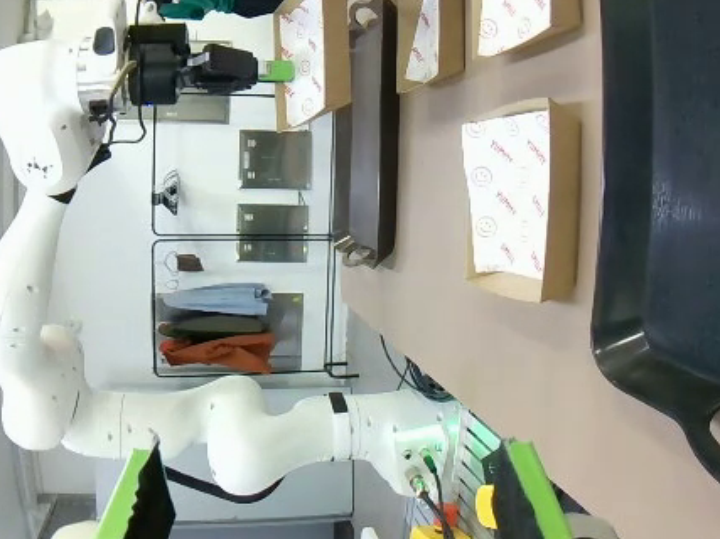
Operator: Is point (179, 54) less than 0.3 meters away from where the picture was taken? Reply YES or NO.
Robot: NO.
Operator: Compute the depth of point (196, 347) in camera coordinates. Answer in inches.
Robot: 154.4 inches.
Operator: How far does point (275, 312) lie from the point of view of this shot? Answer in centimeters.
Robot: 424.5 centimeters.
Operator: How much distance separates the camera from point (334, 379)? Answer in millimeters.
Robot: 4270 millimeters.
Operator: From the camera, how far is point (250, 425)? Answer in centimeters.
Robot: 91.0 centimeters.
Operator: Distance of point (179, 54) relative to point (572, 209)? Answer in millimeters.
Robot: 430 millimeters.
